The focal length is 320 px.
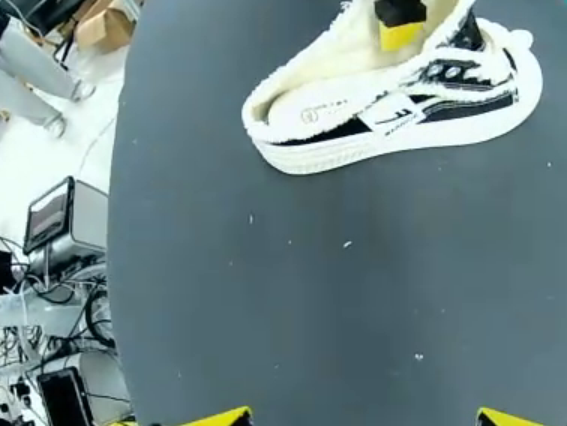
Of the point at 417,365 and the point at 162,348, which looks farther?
the point at 162,348

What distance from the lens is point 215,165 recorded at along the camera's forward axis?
26.6 cm

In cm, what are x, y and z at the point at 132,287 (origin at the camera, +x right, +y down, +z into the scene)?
(-13.5, 5.5, 24.9)

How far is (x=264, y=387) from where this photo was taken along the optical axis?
0.204 m

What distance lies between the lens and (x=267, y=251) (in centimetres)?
23.3

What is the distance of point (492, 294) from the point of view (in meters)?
0.192

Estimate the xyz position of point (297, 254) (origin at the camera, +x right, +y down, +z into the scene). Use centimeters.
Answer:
(1.0, 3.0, 22.8)

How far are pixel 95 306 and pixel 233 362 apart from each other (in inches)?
38.60

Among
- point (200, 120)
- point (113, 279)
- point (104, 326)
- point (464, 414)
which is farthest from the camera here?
point (104, 326)

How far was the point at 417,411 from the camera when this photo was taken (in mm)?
177

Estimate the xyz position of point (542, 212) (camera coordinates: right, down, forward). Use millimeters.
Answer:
(214, -14, 202)

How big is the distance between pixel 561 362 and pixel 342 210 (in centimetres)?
22.6

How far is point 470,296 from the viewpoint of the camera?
0.195m

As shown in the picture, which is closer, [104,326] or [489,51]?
[489,51]

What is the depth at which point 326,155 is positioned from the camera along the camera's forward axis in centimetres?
23.1

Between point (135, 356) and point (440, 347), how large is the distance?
249 millimetres

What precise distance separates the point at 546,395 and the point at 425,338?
128mm

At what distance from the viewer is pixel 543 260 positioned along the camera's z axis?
19.0 centimetres

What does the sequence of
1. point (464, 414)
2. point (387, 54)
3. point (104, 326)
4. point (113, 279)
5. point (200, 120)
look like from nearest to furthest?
point (464, 414) < point (387, 54) < point (113, 279) < point (200, 120) < point (104, 326)

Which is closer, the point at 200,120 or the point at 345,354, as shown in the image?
the point at 345,354

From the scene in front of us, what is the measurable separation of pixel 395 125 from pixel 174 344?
23.1cm

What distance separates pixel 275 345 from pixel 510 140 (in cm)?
26.7

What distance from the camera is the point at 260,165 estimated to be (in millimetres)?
257
